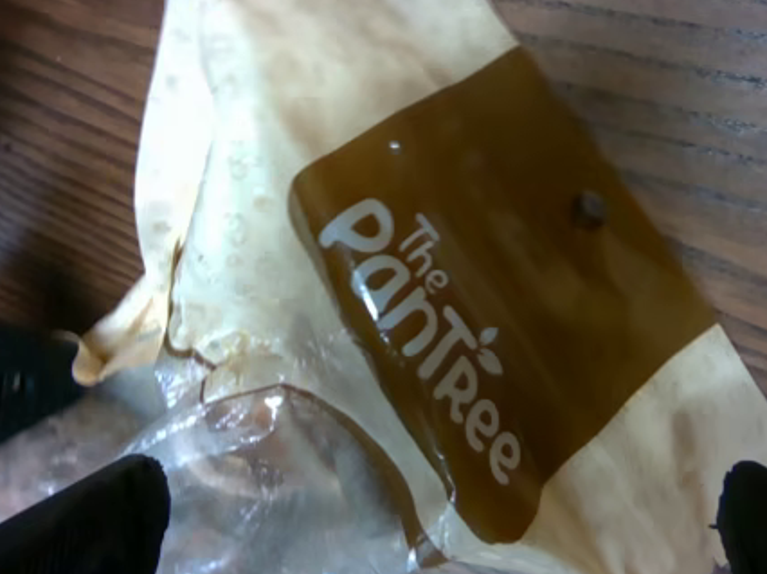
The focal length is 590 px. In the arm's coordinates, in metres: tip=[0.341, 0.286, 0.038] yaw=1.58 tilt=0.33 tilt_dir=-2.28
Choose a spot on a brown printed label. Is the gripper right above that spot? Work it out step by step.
Brown printed label: at (521, 304)
Going straight down, the gripper lands at: (452, 474)
Offset right in the picture ≈ 0.008 m
Offset up in the picture ≈ 0.025 m
Picture right, in the arm's axes = (cos(yaw), sin(yaw)) = (cos(1.58), sin(1.58)) = (-0.009, 1.000)
Picture up, in the arm's axes = (-sin(yaw), cos(yaw)) = (-1.000, -0.009)
Move = offset right × picture right + offset up × picture up = 0.008 × (-0.009, 1.000) + 0.025 × (-1.000, -0.009) = (-0.025, 0.008) m
New position = tip + move = (0.341, 0.286) + (-0.025, 0.008) = (0.316, 0.294) m
Distance to move = √((-0.025)² + 0.008²) = 0.026 m
Lined up (within 0.02 m)? 0.026 ≥ 0.02, so no
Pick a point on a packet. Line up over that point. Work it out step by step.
Packet: at (418, 288)
Going straight down, the gripper lands at: (452, 474)
Offset right in the picture ≈ -0.007 m
Offset up in the picture ≈ 0.031 m
Picture right, in the arm's axes = (cos(yaw), sin(yaw)) = (cos(1.58), sin(1.58)) = (-0.009, 1.000)
Picture up, in the arm's axes = (-sin(yaw), cos(yaw)) = (-1.000, -0.009)
Move = offset right × picture right + offset up × picture up = -0.007 × (-0.009, 1.000) + 0.031 × (-1.000, -0.009) = (-0.031, -0.007) m
New position = tip + move = (0.341, 0.286) + (-0.031, -0.007) = (0.310, 0.279) m
Distance to move = √((-0.031)² + (-0.007)²) = 0.032 m
Lined up already (within 0.02 m)? 0.032 ≥ 0.02, so no
